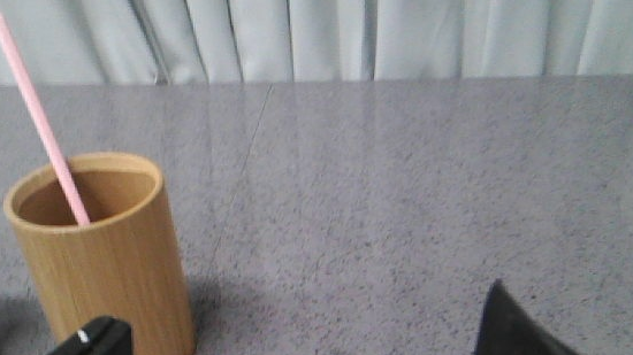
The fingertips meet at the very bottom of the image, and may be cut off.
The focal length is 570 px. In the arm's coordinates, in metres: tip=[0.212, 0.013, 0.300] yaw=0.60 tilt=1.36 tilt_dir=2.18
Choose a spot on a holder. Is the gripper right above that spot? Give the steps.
Holder: pixel (103, 265)
Going straight down, the gripper lands: below the image
Gap right in the image ≈ -0.105 m
Gap up in the image ≈ 0.142 m
Image right, in the arm's axes = (cos(yaw), sin(yaw)) = (cos(0.60), sin(0.60)) = (0.825, 0.565)
Image up, in the arm's axes = (-sin(yaw), cos(yaw)) = (-0.565, 0.825)
Move = gap right × image right + gap up × image up = -0.105 × (0.825, 0.565) + 0.142 × (-0.565, 0.825) = (-0.167, 0.058) m
Goal = tip + move = (0.212, 0.013) + (-0.167, 0.058) = (0.045, 0.071) m
Distance to move = √((-0.167)² + 0.058²) = 0.177 m
Lined up (within 0.02 m)? 0.177 ≥ 0.02, so no
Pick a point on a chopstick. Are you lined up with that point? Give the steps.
Chopstick: pixel (38, 115)
Going straight down, the gripper lands: below the image
Gap right in the image ≈ -0.150 m
Gap up in the image ≈ 0.219 m
Image right, in the arm's axes = (cos(yaw), sin(yaw)) = (cos(0.60), sin(0.60)) = (0.825, 0.565)
Image up, in the arm's axes = (-sin(yaw), cos(yaw)) = (-0.565, 0.825)
Move = gap right × image right + gap up × image up = -0.150 × (0.825, 0.565) + 0.219 × (-0.565, 0.825) = (-0.247, 0.096) m
Goal = tip + move = (0.212, 0.013) + (-0.247, 0.096) = (-0.035, 0.109) m
Distance to move = √((-0.247)² + 0.096²) = 0.265 m
Lined up (within 0.02 m)? 0.265 ≥ 0.02, so no
